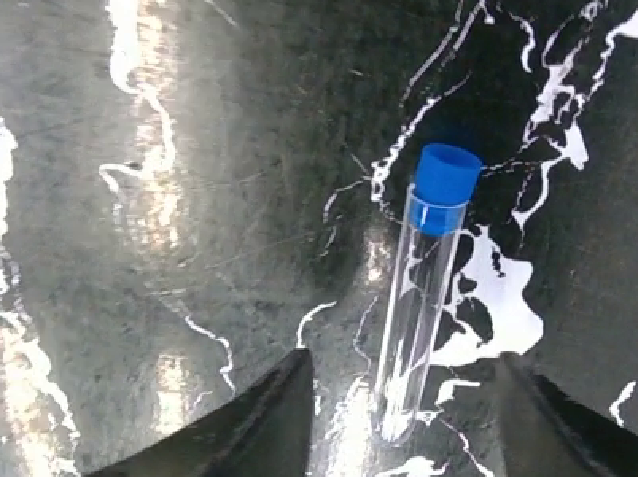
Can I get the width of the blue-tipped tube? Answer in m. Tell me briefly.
Around 0.013 metres, I'd say.
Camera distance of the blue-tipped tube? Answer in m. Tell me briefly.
0.127 metres, roughly.
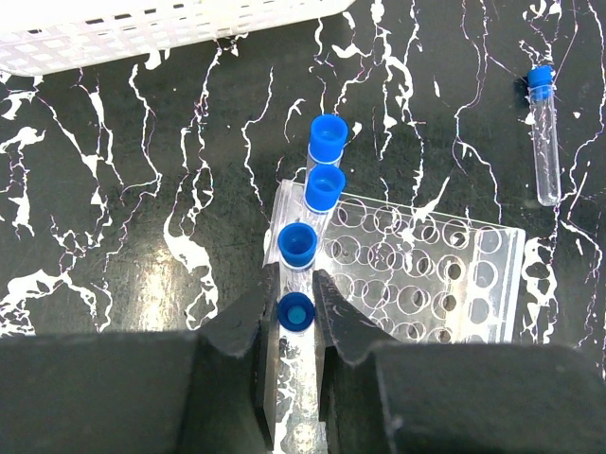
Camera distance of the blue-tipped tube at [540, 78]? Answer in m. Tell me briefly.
0.231 metres, roughly.
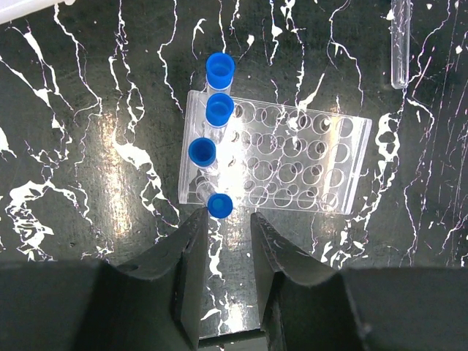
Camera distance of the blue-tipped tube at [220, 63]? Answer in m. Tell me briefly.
0.127 metres, roughly.
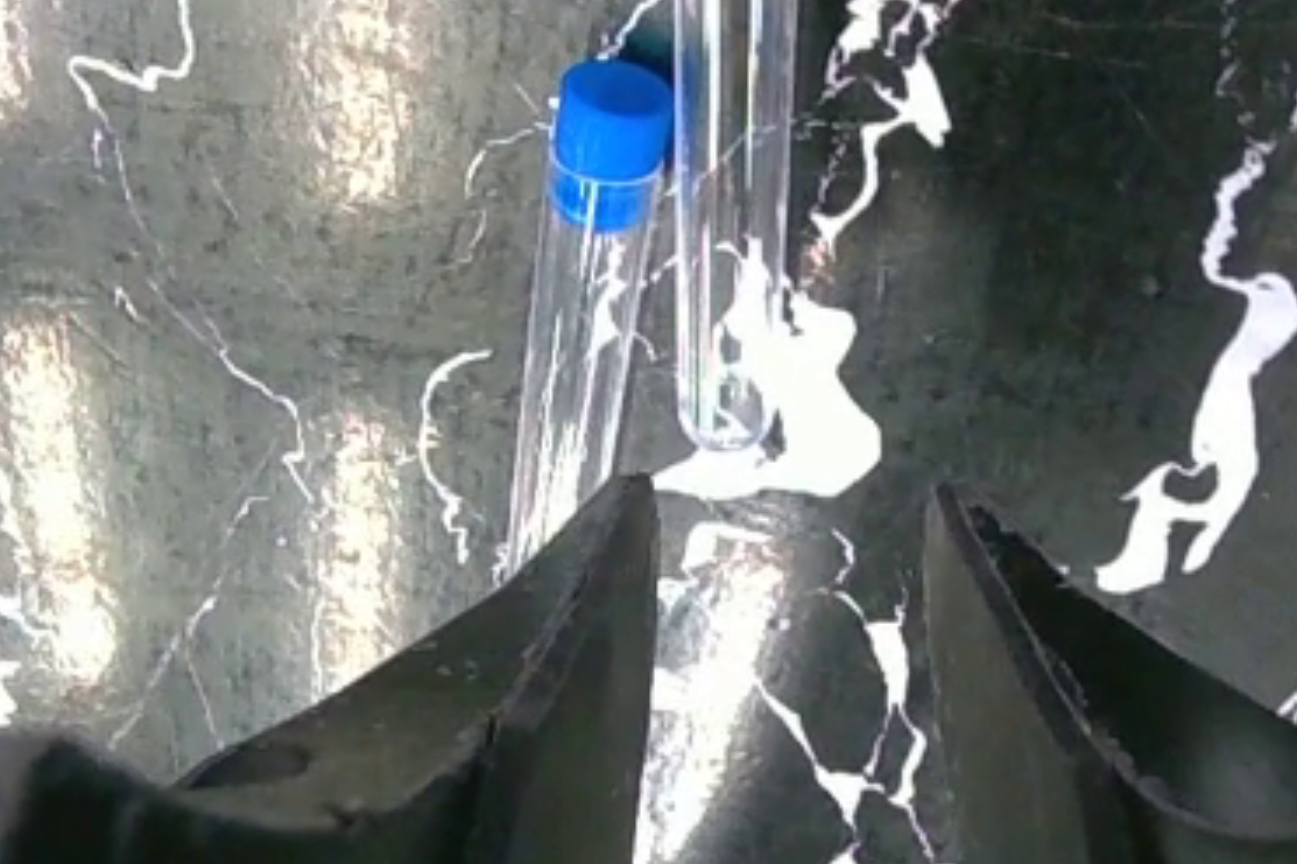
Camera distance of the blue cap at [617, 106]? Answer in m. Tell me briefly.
0.146 metres, roughly.
